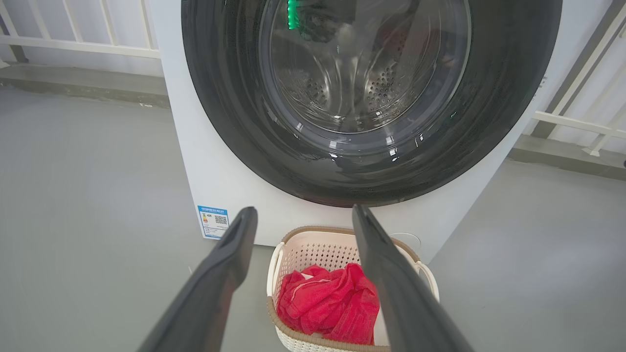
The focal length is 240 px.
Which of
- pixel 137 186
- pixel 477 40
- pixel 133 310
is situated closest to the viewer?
pixel 477 40

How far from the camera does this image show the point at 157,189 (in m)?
0.688

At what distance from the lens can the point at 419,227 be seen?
0.518m

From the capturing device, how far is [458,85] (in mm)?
363

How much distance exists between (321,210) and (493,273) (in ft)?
1.955

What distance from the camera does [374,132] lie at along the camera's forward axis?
0.442m

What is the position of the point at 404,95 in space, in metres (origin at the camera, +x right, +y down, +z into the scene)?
(0.155, -0.156, 0.403)

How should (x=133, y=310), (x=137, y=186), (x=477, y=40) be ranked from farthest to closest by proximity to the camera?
(x=137, y=186), (x=133, y=310), (x=477, y=40)

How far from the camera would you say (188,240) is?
0.585 metres

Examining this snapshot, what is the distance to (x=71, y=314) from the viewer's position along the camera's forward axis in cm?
41.5

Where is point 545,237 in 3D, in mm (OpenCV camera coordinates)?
(907, 203, 885)

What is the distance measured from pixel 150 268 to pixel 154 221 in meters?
0.139

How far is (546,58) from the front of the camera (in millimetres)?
287

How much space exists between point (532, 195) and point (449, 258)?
2.615 ft

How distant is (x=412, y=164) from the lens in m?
0.434

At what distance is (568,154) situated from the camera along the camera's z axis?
1.253 meters

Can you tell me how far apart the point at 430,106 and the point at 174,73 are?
420 mm

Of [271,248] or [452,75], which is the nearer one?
[452,75]

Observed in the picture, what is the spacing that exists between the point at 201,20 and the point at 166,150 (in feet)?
2.153

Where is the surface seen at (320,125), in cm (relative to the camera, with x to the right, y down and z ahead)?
(1.4, -11.2, 44.0)

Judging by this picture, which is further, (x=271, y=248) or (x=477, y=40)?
(x=271, y=248)

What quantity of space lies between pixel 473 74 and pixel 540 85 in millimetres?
95

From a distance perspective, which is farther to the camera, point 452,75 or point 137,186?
point 137,186
